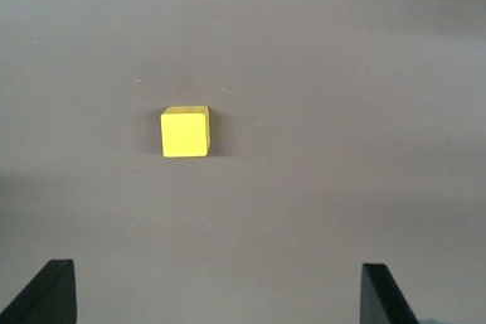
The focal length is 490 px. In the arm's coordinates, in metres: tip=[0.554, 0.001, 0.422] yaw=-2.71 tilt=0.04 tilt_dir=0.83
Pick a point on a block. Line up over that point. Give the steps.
Block: pixel (185, 124)
Spot straight below the gripper: (254, 101)
Offset right in the picture ≈ -0.075 m
Offset up in the picture ≈ -0.016 m
Picture right, in the arm's axes = (cos(yaw), sin(yaw)) = (cos(-2.71), sin(-2.71)) = (-0.908, -0.418)
Picture up, in the arm's axes = (-sin(yaw), cos(yaw)) = (0.418, -0.908)
Move = offset right * picture right + offset up * picture up = -0.075 * (-0.908, -0.418) + (-0.016) * (0.418, -0.908) = (0.061, 0.046) m
New position = tip + move = (0.554, 0.001) + (0.061, 0.046) = (0.615, 0.047) m
Length of the move = sqrt(0.061^2 + 0.046^2) = 0.076 m
Lined up before moving (within 0.02 m)? 0.076 >= 0.02, so no
